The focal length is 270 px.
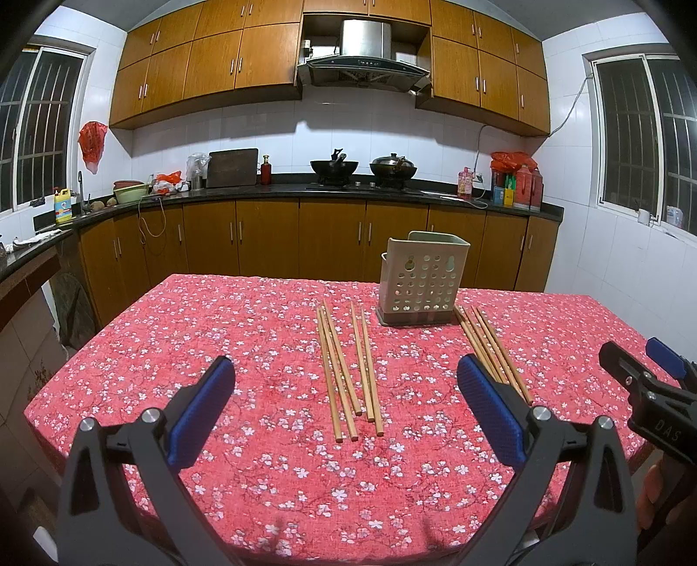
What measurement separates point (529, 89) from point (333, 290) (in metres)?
2.313

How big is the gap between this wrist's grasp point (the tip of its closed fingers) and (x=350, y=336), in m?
0.271

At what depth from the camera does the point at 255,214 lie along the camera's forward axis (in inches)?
57.02

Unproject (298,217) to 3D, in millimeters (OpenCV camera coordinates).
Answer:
(-279, -382, 1477)

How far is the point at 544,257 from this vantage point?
5.477ft

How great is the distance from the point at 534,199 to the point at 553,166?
1.154ft

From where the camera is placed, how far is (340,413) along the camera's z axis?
259mm

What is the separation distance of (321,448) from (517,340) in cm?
36.8

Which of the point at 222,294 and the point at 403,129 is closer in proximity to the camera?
the point at 222,294

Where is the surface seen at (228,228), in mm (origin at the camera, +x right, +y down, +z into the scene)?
(-710, -333, 1464)

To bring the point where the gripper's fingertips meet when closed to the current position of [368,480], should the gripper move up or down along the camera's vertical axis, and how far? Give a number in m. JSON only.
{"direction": "down", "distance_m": 0.134}

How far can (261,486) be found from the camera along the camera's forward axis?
0.168 metres

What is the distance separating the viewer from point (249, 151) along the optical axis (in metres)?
1.769

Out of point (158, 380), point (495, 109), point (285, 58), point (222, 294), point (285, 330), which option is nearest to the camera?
point (158, 380)

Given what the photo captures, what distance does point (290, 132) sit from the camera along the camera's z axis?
1775 mm

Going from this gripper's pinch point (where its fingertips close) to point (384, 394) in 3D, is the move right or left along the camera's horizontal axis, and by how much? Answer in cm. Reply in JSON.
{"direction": "right", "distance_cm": 4.2}

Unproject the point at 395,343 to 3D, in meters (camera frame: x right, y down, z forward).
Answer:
(0.070, 0.088, 0.383)

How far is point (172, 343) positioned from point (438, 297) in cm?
42.4

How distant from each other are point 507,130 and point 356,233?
5.739 ft

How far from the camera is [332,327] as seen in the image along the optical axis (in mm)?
407

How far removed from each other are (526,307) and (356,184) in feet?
4.328

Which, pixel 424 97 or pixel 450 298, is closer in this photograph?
pixel 450 298

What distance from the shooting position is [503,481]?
16.7 centimetres

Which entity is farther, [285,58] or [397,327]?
[285,58]

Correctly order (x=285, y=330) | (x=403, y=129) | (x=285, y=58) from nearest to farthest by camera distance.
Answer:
(x=285, y=330) < (x=285, y=58) < (x=403, y=129)

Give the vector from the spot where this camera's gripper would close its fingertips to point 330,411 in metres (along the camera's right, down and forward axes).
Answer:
(-0.017, 0.098, 0.127)

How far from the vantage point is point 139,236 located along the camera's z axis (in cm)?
139.6
